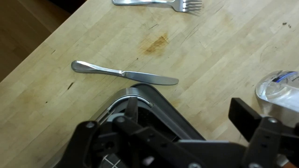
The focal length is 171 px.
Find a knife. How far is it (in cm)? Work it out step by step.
Pixel: (123, 73)
Edges: (71, 65), (178, 82)
Apparent size = √((178 - 71)² + (82 - 65)²) = 108 px
Physical size ≈ 25.0 cm
Depth = focal length · physical size / apparent size = 171 · 25.0 / 108 = 39.6 cm
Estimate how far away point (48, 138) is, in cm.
41.0
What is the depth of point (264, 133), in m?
0.093
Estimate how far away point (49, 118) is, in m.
0.400
